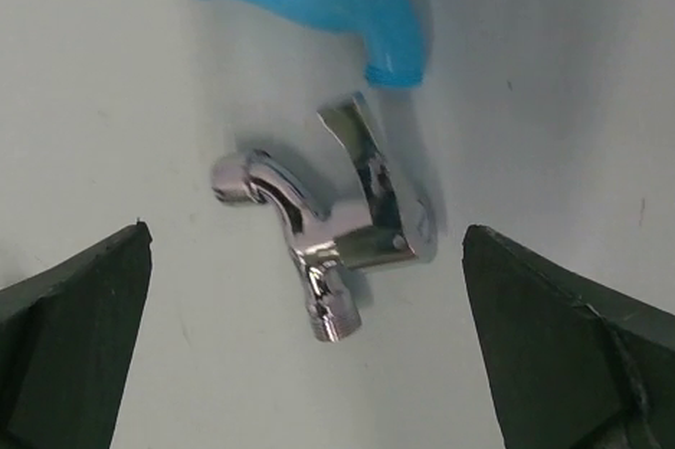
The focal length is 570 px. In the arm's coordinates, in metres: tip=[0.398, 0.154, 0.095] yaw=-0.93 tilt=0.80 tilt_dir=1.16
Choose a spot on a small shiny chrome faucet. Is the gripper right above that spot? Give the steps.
Small shiny chrome faucet: at (373, 229)
Where the gripper would land: (375, 193)
Offset right in the picture ≈ -0.001 m
Offset up in the picture ≈ -0.013 m
Picture right, in the arm's axes = (cos(yaw), sin(yaw)) = (cos(-0.93), sin(-0.93)) = (0.598, -0.802)
Picture up, in the arm's axes = (-sin(yaw), cos(yaw)) = (0.802, 0.598)
Move = offset right × picture right + offset up × picture up = -0.001 × (0.598, -0.802) + (-0.013) × (0.802, 0.598) = (-0.011, -0.007) m
Target = tip + move = (0.398, 0.154) + (-0.011, -0.007) = (0.387, 0.147) m
Distance to move = √((-0.011)² + (-0.007)²) = 0.013 m
Lined up (within 0.02 m)? 0.013 < 0.02, so yes
